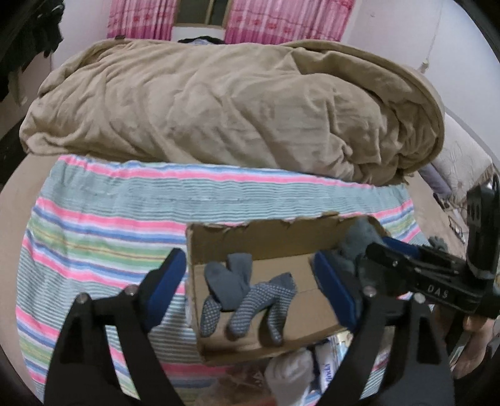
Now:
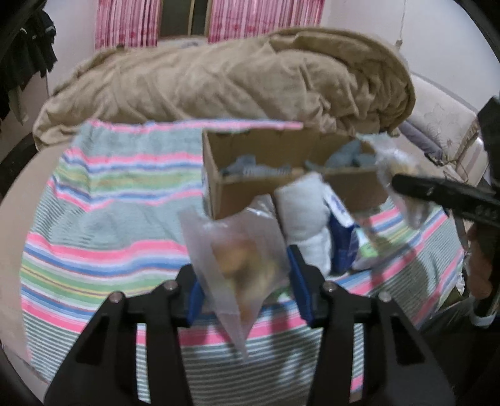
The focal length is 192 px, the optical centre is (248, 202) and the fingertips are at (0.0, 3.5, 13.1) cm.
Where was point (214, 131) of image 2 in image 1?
[201, 224]
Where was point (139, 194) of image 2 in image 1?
[119, 270]
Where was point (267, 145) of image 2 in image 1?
[269, 238]
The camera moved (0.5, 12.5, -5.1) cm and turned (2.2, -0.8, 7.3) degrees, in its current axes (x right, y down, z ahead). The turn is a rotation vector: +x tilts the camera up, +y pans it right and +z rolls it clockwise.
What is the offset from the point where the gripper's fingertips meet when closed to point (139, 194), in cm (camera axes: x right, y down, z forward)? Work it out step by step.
In image 1: (119, 270)
Lens distortion: too large to triangulate
Estimated depth: about 23.7 cm
Right of the camera: about -15.3 cm
Down from the camera: about -1.1 cm
From the fingertips = (right, down, depth) - fingertips = (-15.3, -1.1, 23.7) - (0.0, 3.5, 13.1) = (-15.3, -4.6, 10.6) cm
Between the fingers? no
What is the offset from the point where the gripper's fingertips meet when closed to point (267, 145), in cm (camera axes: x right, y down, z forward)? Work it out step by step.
In image 1: (269, 238)
Lens distortion: small
Without the rotation = (269, 238) rotated by (-2.2, 0.8, -7.3) degrees = (277, 243)
Parallax in y = 243 - 145 = 98 px
Pixels from centre = 243 - 202 = 41 px
Depth = (focal length * move down - pixels from centre * move ahead) / parallax = (192 * 12.5 - 41 * (-5.1)) / 98 = (2400 - (-209.1)) / 98 = 2609.1 / 98 = 26.6 cm
Right of the camera: about 2.7 cm
Down from the camera: about -8.1 cm
From the fingertips = (right, down, depth) - fingertips = (2.7, -8.1, 26.6) - (0.0, 3.5, 13.1) = (2.7, -11.6, 13.5) cm
Between the fingers? no
